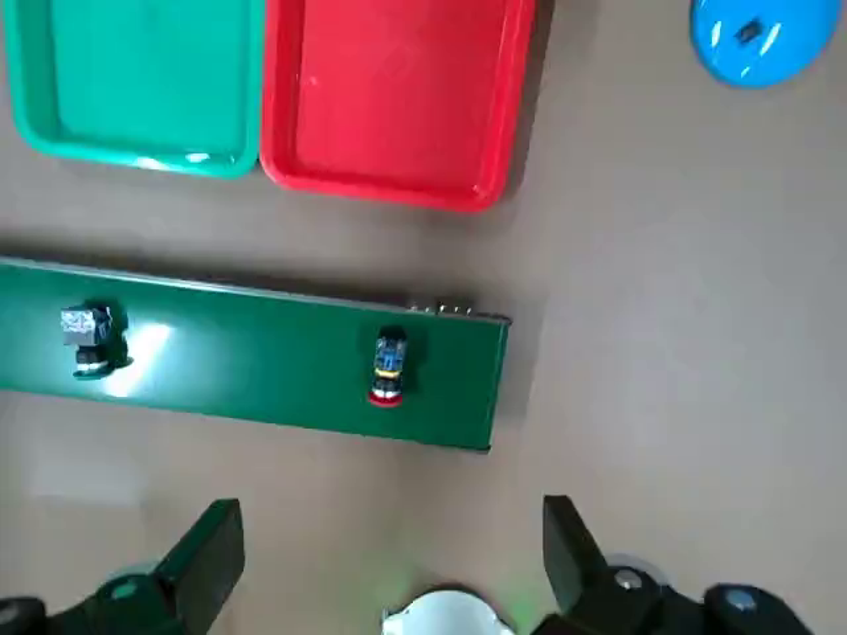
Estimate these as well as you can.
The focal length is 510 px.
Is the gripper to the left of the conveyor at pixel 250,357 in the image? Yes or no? no
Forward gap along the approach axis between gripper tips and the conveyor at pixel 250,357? Looks like 40.7 centimeters.
